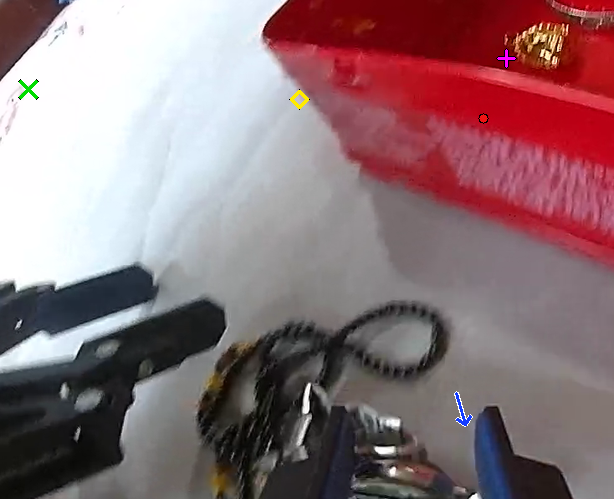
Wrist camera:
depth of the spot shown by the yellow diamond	0.232 meters
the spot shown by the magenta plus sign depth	0.180 meters
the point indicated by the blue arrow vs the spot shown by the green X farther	the spot shown by the green X
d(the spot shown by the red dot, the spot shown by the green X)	2.018 meters
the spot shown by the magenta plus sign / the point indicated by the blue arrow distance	0.137 meters
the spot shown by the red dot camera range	0.106 meters
